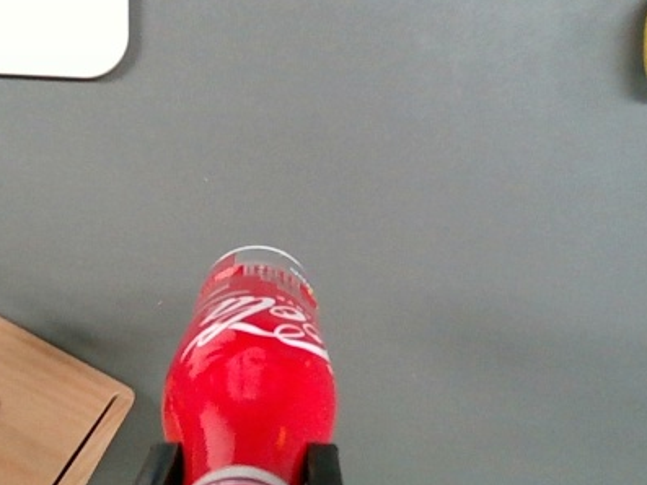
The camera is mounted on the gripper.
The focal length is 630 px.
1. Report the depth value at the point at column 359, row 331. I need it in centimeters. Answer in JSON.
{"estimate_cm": 55}
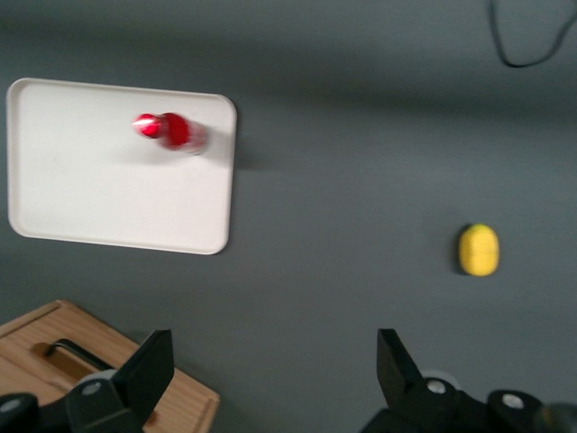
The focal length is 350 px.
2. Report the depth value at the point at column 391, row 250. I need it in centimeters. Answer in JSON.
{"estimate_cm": 60}
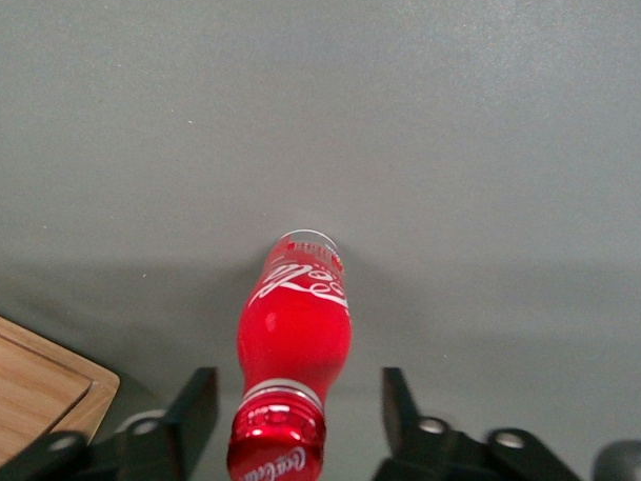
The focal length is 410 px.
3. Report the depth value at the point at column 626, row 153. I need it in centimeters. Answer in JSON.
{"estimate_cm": 28}
